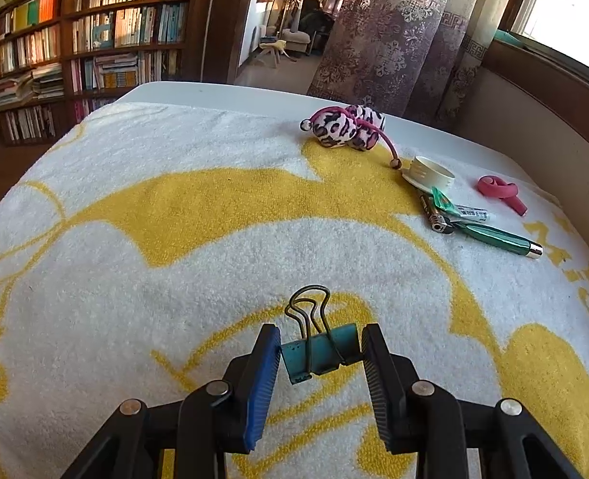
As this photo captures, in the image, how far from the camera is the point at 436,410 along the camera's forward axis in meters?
0.062

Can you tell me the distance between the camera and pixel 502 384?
0.456 ft

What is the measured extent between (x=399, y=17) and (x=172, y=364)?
75.6 centimetres

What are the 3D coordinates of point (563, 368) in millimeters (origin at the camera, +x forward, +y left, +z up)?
(148, -218, -104)

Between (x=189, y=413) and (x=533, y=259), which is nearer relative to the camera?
(x=189, y=413)

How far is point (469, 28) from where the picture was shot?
608mm

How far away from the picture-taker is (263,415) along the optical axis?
82 mm

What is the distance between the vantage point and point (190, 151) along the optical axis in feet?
0.873

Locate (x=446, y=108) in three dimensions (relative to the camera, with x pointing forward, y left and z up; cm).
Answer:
(79.5, -47.9, 43.3)

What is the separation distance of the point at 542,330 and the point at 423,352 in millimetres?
136

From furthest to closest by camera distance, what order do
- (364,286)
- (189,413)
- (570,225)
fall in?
(570,225), (364,286), (189,413)

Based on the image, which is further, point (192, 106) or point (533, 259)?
point (192, 106)

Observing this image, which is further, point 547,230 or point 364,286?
point 547,230

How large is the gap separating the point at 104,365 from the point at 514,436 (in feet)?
0.543

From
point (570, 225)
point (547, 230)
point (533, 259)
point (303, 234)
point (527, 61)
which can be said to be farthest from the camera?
point (527, 61)

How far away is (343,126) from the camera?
0.293 meters

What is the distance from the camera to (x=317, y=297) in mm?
171

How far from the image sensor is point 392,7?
508 mm

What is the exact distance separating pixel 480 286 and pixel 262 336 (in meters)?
0.186

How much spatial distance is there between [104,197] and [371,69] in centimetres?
67.0

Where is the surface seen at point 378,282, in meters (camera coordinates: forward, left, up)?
(0.185, -0.054, -0.028)

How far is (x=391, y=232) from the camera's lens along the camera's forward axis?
22.9 cm

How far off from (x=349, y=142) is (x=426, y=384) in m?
0.299
